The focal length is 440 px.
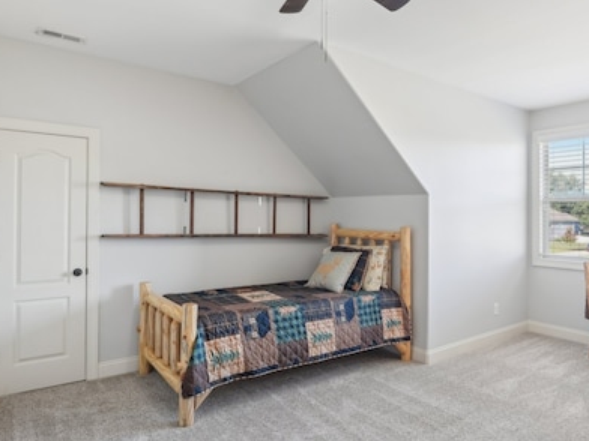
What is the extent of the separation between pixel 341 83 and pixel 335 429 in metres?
2.47

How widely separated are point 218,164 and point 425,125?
6.40 feet

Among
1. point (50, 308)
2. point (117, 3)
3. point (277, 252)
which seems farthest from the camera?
point (277, 252)

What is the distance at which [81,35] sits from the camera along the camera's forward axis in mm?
3148

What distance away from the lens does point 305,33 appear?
3.05 meters

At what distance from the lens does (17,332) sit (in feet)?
10.9

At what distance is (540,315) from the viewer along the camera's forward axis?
15.6ft

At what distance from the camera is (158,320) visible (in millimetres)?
3379

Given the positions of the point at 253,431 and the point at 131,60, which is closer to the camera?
the point at 253,431

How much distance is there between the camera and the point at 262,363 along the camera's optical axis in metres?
3.16

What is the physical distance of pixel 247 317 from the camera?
3148 millimetres

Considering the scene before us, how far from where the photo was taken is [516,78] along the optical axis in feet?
12.4

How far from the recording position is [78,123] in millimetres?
3502

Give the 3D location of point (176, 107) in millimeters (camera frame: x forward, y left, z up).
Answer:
(3921, 1043, 1015)

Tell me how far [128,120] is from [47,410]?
2.23 metres

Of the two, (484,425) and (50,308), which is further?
(50,308)

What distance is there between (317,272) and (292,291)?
341 mm

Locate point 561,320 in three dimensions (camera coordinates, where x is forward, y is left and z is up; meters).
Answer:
(4.56, -2.85, -1.06)

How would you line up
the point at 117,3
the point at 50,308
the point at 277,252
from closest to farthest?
the point at 117,3 < the point at 50,308 < the point at 277,252

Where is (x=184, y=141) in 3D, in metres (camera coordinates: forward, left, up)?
(3.96, 0.99, 0.71)

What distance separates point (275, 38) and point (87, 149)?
172 cm

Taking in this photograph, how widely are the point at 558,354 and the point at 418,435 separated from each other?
2246 mm

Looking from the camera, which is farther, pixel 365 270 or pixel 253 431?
pixel 365 270
